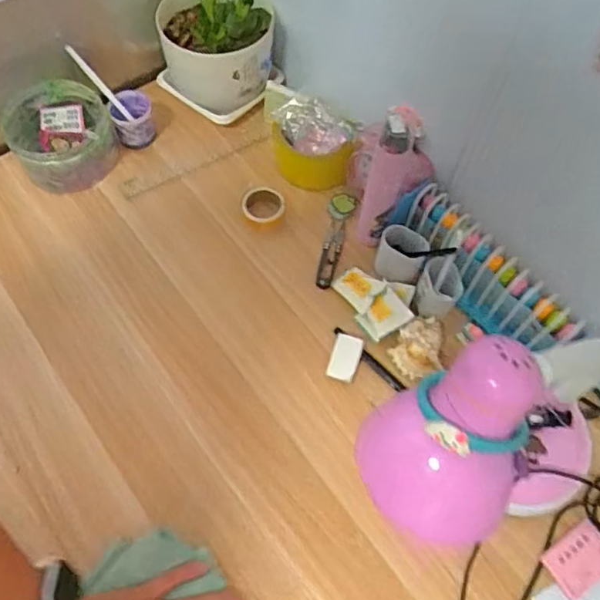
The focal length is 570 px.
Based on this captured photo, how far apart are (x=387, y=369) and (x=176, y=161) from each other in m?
0.365

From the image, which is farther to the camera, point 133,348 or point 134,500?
point 133,348

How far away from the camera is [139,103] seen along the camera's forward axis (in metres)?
0.707

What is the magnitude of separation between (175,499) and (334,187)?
0.405 metres

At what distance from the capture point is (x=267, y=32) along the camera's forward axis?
0.699m

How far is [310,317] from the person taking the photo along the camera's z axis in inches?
25.13

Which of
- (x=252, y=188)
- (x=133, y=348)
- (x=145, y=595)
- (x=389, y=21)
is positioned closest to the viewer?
(x=145, y=595)

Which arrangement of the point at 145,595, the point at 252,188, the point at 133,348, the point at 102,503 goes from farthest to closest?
the point at 252,188
the point at 133,348
the point at 102,503
the point at 145,595

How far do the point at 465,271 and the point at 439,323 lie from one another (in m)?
0.063

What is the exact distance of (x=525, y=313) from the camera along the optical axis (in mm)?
583

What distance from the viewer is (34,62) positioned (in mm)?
690

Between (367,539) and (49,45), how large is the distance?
2.120ft

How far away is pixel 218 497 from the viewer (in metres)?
0.554

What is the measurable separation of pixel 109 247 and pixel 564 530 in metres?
0.561

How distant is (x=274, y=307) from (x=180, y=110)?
1.003ft

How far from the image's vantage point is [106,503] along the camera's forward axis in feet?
1.798

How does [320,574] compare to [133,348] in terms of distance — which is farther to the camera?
[133,348]

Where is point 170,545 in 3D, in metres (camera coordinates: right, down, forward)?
(-0.113, 0.215, 0.504)

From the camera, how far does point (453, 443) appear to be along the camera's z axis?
0.345 meters

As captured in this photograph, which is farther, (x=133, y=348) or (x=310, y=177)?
(x=310, y=177)

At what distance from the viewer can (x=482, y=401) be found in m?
0.342

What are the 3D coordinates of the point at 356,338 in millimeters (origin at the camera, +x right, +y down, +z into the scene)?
(60, 41, 611)

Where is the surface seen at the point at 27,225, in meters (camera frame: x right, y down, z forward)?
(-0.322, -0.088, 0.679)
